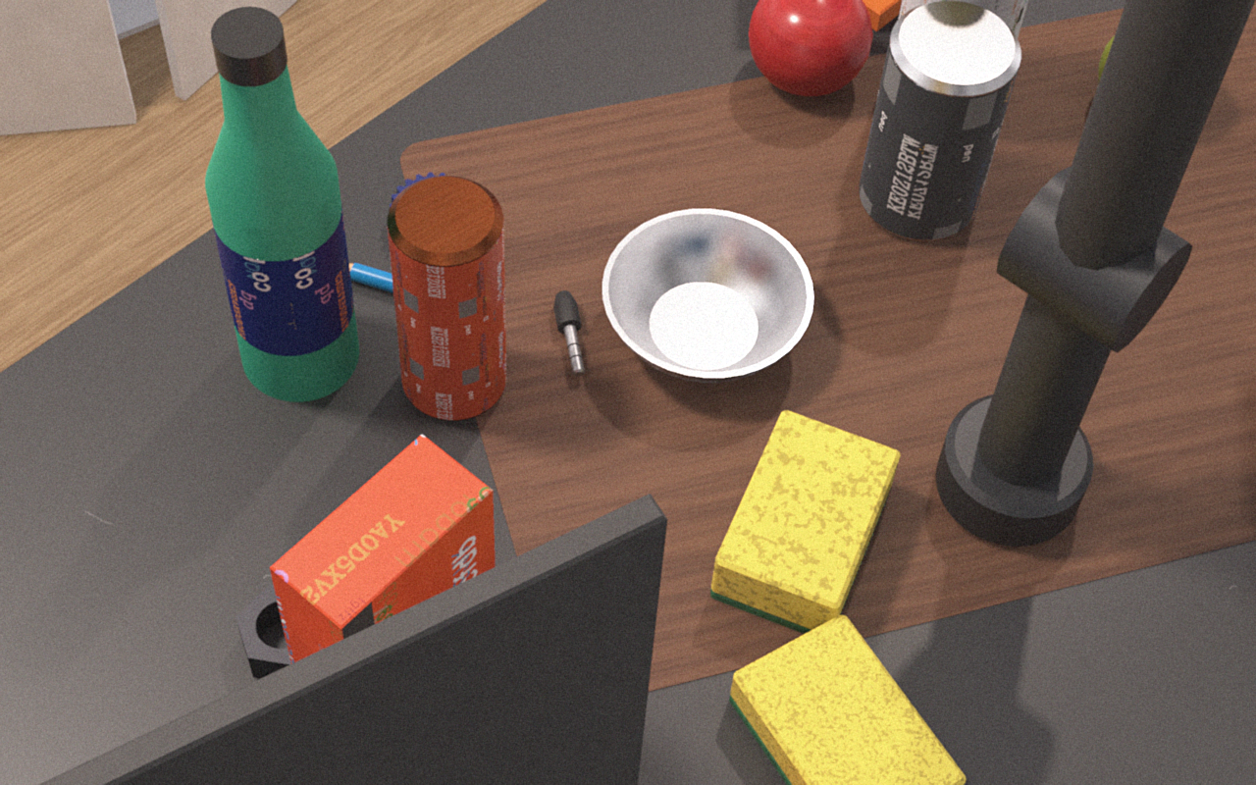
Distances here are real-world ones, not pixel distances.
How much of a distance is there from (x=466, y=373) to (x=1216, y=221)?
17.03 inches

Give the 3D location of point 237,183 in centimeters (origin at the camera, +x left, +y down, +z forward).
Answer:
(17.2, -9.2, 86.5)

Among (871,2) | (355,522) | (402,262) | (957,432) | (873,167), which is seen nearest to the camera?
(355,522)

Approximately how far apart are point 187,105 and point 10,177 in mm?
214

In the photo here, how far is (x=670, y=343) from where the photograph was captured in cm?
101.5

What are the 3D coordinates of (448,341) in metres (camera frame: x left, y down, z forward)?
(0.085, -0.024, 0.927)

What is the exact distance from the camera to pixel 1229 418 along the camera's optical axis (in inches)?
39.67

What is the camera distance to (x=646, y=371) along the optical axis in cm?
100.9

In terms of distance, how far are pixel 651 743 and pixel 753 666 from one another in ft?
0.193

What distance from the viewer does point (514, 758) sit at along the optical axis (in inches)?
20.29

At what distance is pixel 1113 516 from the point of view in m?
0.971

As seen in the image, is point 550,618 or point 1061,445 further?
point 1061,445

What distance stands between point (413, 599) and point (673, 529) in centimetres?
22.4

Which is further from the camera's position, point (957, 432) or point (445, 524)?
point (957, 432)

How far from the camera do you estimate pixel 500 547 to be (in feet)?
3.110

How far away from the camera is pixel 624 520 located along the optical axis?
1.482 feet

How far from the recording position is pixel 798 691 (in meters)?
0.881

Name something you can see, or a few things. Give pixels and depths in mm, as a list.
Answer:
- bottle [278, 220]: 875 mm
- can [937, 119]: 982 mm
